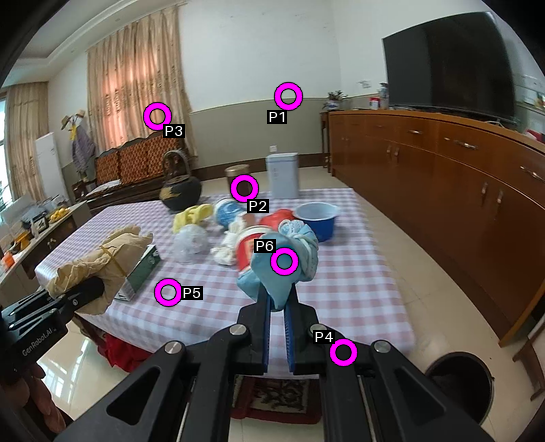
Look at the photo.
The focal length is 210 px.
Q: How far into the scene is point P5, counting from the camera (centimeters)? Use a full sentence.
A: Point P5 has a depth from the camera of 30 centimeters.
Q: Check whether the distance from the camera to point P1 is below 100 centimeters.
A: No.
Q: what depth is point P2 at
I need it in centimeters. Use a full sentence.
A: Seen from the camera, point P2 lies at a depth of 58 centimeters.
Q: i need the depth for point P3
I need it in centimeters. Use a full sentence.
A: By my estimate, point P3 is 211 centimeters from the camera.
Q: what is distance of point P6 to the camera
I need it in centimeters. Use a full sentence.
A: The camera sees point P6 at a depth of 10 centimeters.
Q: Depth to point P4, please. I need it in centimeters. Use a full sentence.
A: Looking through the camera, point P4 is about 6 centimeters away.
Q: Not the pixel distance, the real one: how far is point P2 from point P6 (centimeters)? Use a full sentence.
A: From point P2 to point P6 it is 51 centimeters.
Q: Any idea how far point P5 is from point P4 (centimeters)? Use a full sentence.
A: The straight-line distance between point P5 and point P4 is 31 centimeters.
